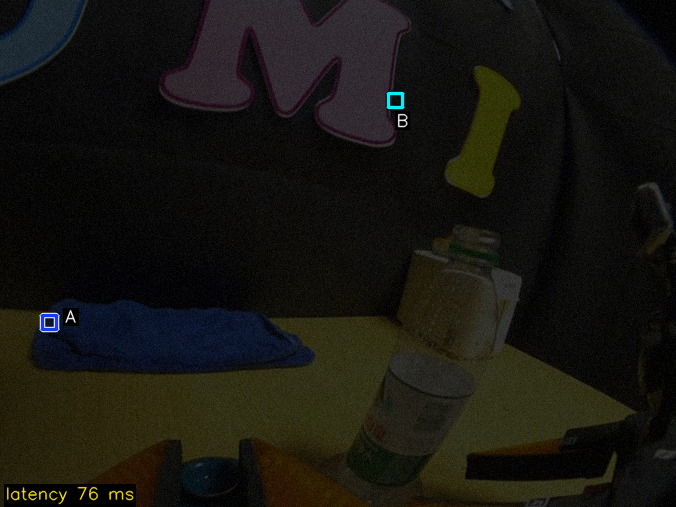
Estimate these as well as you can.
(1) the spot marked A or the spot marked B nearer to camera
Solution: The spot marked A
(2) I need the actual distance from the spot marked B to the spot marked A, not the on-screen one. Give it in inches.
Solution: 23.6 inches
